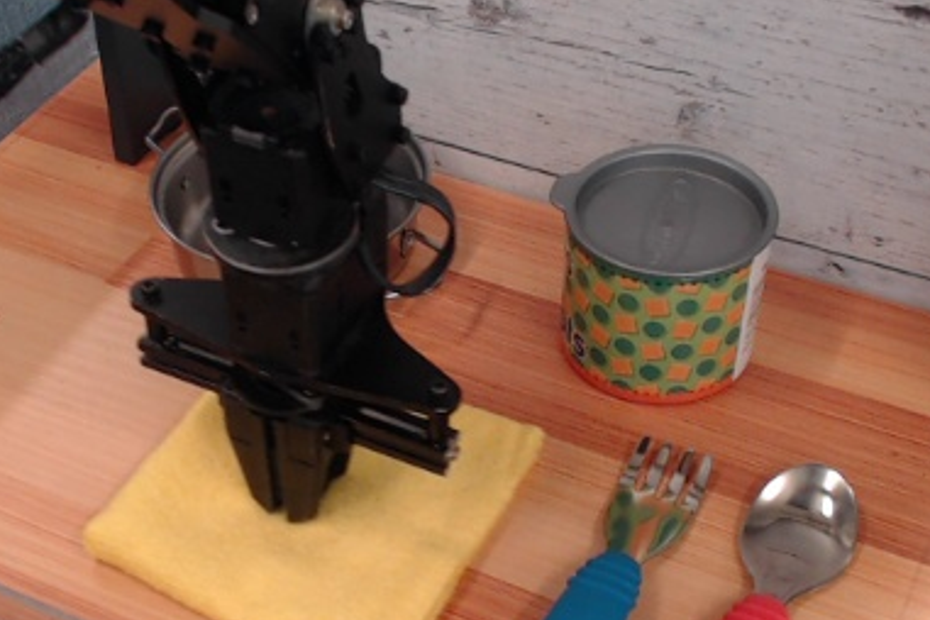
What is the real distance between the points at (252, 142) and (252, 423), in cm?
10.0
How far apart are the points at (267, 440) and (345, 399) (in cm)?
3.6
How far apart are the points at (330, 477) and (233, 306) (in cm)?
6.2
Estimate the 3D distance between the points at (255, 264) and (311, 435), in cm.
6.5
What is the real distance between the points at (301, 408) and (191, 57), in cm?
12.3
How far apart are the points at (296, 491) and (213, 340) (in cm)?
5.5
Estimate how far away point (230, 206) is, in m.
0.377
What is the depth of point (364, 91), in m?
0.359
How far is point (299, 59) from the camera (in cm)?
32.4
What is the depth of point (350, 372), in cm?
41.2
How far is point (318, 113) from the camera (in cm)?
34.5
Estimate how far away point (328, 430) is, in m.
0.419
